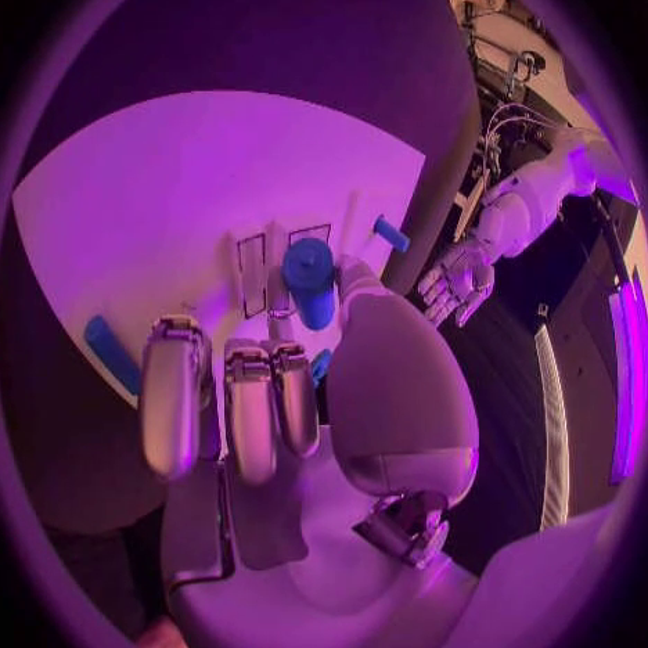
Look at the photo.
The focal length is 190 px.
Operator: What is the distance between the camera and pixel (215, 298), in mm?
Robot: ~108 millimetres
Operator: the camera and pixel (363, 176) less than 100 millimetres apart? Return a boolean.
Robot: false
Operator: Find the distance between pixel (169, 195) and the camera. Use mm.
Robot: ~59 millimetres
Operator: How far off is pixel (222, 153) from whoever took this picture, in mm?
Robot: ~65 millimetres
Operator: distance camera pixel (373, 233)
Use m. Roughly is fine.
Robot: ~0.22 metres
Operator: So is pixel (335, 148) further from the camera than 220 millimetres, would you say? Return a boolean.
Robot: false
